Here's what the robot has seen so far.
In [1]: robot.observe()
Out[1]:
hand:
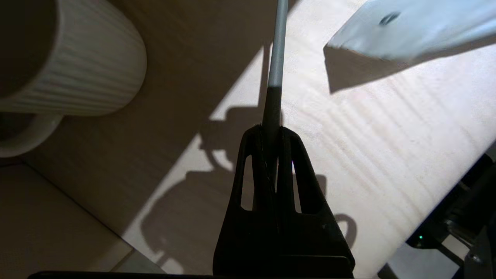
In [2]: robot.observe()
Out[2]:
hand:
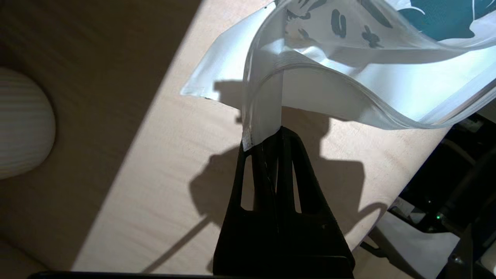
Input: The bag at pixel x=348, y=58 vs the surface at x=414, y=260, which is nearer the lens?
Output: The bag at pixel x=348, y=58
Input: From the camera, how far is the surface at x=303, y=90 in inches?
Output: 6.6 in
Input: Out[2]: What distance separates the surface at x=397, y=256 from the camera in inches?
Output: 26.8 in
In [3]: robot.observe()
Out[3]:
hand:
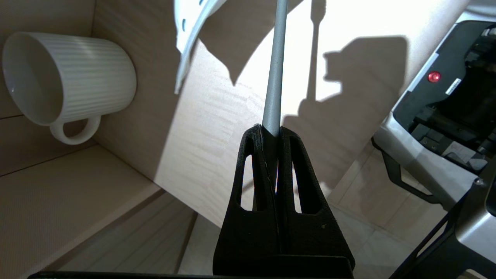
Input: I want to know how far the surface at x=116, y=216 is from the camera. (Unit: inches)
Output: 11.3 in
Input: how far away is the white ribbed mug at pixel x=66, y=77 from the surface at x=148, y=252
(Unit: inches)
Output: 38.7 in
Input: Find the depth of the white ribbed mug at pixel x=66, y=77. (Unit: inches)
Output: 9.1 in
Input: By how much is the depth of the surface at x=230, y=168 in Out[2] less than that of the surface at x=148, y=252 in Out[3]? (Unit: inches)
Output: 32.9 in
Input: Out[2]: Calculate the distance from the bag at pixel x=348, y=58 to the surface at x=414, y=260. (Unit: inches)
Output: 29.4 in
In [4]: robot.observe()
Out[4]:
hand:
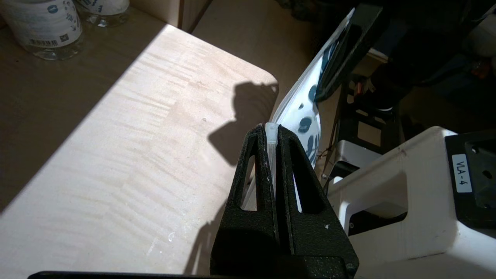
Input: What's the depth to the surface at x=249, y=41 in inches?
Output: 62.4 in
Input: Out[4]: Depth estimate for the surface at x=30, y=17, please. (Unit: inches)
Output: 9.6 in
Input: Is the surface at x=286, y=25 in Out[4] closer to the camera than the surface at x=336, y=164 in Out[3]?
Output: Nope
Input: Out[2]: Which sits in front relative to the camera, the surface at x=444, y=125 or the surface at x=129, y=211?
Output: The surface at x=444, y=125
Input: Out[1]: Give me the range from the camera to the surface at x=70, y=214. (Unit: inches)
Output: 8.1 in
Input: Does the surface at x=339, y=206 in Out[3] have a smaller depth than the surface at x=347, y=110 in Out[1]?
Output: Nope
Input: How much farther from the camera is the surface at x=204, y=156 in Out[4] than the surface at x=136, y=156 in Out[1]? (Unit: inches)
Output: 3.8 in
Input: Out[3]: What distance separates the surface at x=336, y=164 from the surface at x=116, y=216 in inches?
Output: 9.9 in
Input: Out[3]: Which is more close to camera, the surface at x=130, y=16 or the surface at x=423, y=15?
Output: The surface at x=423, y=15
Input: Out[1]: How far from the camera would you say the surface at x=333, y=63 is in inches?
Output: 8.1 in
